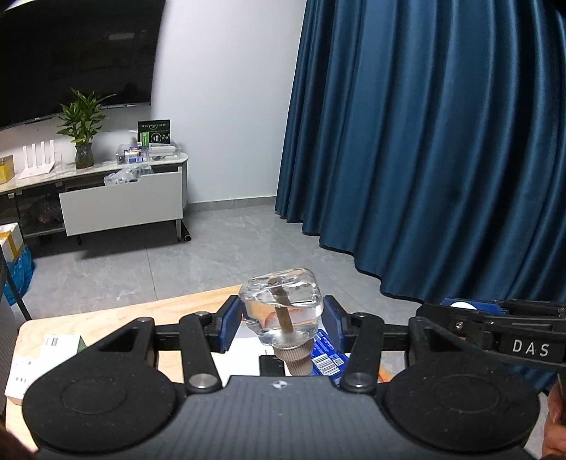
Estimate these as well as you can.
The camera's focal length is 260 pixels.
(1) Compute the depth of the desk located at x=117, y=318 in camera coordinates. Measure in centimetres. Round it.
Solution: About 38 cm.
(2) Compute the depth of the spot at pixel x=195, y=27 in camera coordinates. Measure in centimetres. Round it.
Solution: About 111 cm.
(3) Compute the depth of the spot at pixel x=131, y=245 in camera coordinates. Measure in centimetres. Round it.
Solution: About 126 cm.
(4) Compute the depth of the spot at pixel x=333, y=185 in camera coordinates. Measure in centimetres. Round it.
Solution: About 140 cm.
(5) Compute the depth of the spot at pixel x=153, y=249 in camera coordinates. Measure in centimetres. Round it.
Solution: About 127 cm.
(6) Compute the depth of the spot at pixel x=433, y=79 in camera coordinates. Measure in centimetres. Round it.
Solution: About 81 cm.
